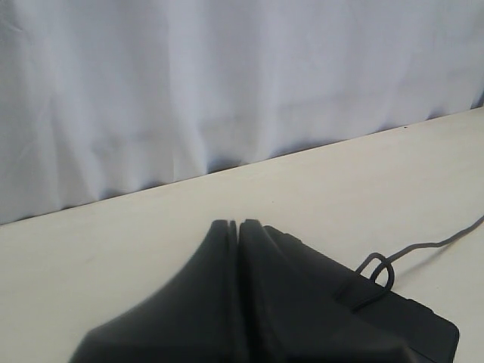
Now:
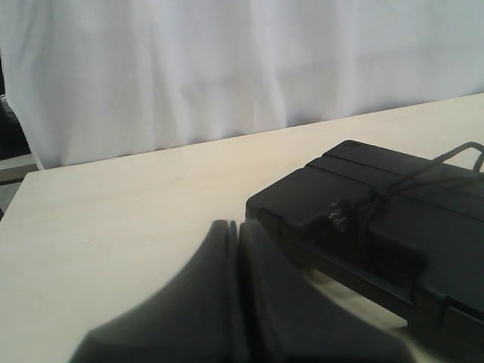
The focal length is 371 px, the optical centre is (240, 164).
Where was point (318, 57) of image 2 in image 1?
[239, 108]
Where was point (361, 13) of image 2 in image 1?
[284, 68]
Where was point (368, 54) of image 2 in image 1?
[289, 103]
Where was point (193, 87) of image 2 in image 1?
[105, 145]
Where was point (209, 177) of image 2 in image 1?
[126, 256]
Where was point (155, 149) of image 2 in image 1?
[62, 208]
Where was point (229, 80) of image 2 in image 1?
[146, 136]
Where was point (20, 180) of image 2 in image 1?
out of view
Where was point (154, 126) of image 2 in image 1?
[60, 187]
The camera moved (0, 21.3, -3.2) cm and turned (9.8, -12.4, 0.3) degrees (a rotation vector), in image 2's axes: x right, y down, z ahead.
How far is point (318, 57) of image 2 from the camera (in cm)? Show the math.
Same point in image 1: (239, 108)
Lens distortion: small
Corrected for the turn = (239, 108) rotated by (-9.8, 12.4, -0.3) degrees = (320, 171)
Shift in y = 171 - 57 = 114 px
Pixels from centre = 171 - 164 = 7 px
Depth = (focal length · move down - pixels from centre · move ahead) / shift = (371 · 21.3 - 7 · (-3.2)) / 114 = (7902.3 - (-22.4)) / 114 = 7924.7 / 114 = 69.5 cm
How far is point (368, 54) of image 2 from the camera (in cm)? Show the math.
Same point in image 1: (289, 103)
Lens distortion: small
Corrected for the turn = (289, 103) rotated by (-9.8, 12.4, -0.3) degrees = (373, 165)
Shift in y = 165 - 54 = 111 px
Pixels from centre = 165 - 164 = 1 px
Depth = (focal length · move down - pixels from centre · move ahead) / shift = (371 · 21.3 - 1 · (-3.2)) / 111 = (7902.3 - (-3.2)) / 111 = 7905.5 / 111 = 71.2 cm
